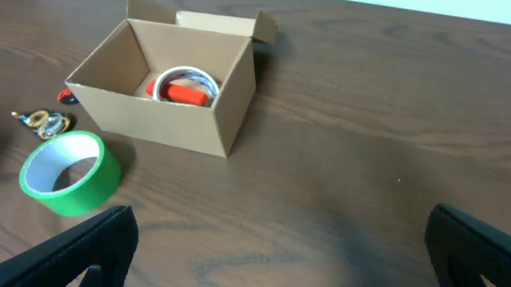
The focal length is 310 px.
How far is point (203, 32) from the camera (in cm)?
42.4
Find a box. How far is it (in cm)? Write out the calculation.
Location: (166, 38)
Endpoints: (93, 51), (255, 87)
Size in pixels = sqrt((255 - 93)**2 + (87 - 51)**2) = 166 px
Physical size ~ 21.8 cm
Depth = focal length * physical size / size in pixels = 310 * 21.8 / 166 = 40.7 cm
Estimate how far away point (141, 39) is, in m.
0.46
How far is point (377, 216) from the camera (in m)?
0.35
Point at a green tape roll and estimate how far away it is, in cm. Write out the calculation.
Location: (76, 146)
Endpoints: (42, 145), (101, 204)
Size in pixels = sqrt((101 - 42)**2 + (204 - 145)**2) = 83 px
Physical size ~ 10.0 cm
Depth = focal length * physical size / size in pixels = 310 * 10.0 / 83 = 37.3 cm
